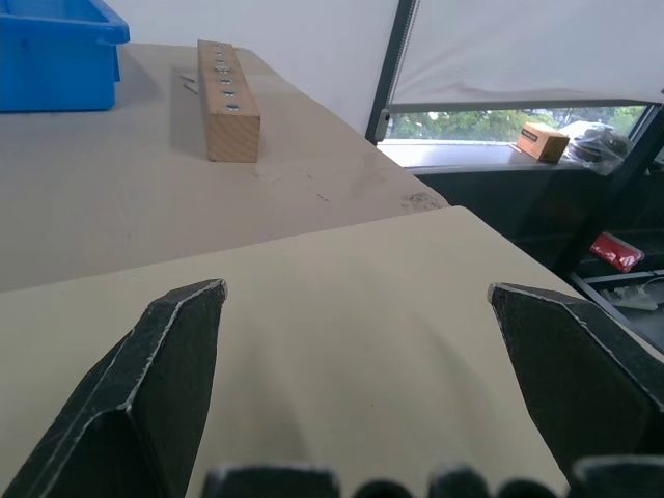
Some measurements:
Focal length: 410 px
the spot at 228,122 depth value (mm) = 266
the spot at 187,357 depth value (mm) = 74
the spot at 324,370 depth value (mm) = 137
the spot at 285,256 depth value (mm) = 197
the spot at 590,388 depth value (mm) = 68
